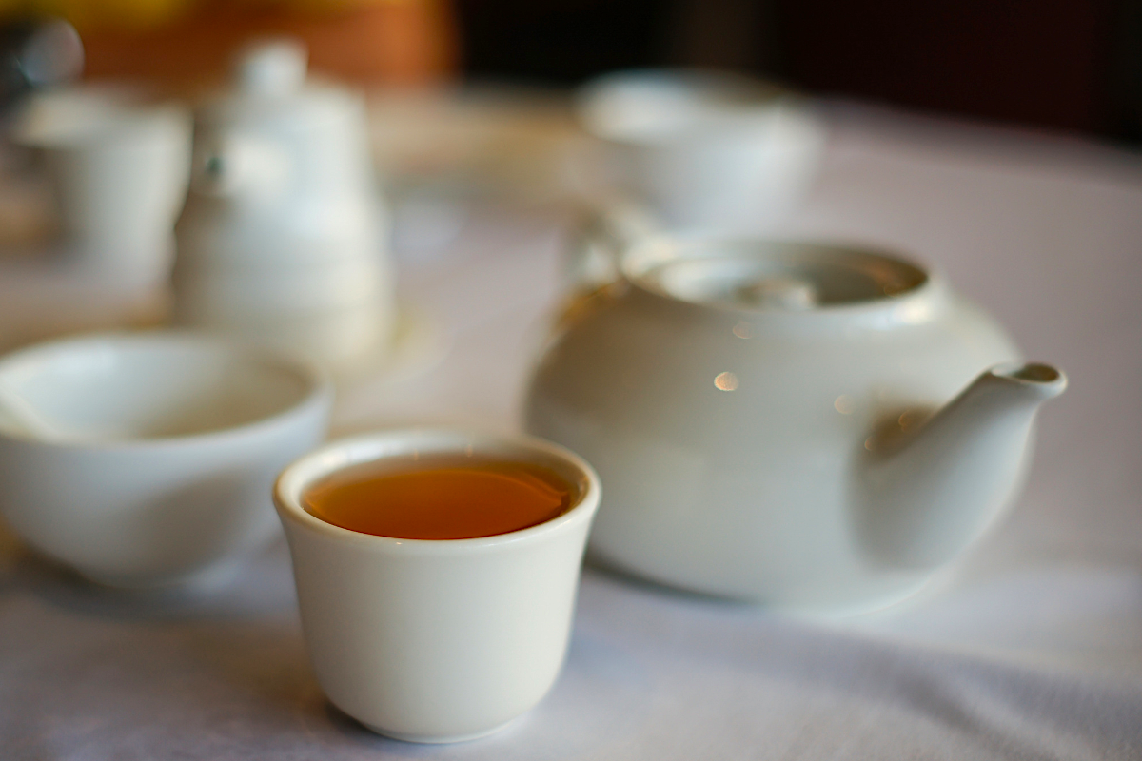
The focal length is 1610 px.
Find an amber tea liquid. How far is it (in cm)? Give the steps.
Pixel: (440, 497)
Opposite edges: (303, 498), (572, 494)
Apparent size = sqrt((572 - 303)**2 + (498 - 494)**2) = 269 px
Actual size ~ 6.5 cm
Distance = focal length * actual size / apparent size = 1610 * 6.5 / 269 = 38.9 cm
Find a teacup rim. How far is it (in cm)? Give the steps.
Pixel: (316, 471)
Opposite edges: (273, 490), (600, 490)
Apparent size = 600 - 273 = 327 px
Actual size ~ 7.6 cm
Distance = focal length * actual size / apparent size = 1610 * 7.6 / 327 = 37.4 cm
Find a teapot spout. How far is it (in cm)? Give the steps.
Pixel: (950, 468)
Opposite edges: (870, 555), (1049, 365)
Apparent size = sqrt((1049 - 870)**2 + (555 - 365)**2) = 261 px
Actual size ~ 6.5 cm
Distance = focal length * actual size / apparent size = 1610 * 6.5 / 261 = 40.1 cm
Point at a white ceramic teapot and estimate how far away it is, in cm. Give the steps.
Pixel: (787, 419)
Opposite edges: (531, 391), (1024, 446)
Apparent size = sqrt((1024 - 531)**2 + (446 - 391)**2) = 496 px
Actual size ~ 12.9 cm
Distance = focal length * actual size / apparent size = 1610 * 12.9 / 496 = 41.9 cm
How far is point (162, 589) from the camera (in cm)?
44.2
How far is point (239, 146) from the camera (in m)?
0.550
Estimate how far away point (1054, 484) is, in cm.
51.6
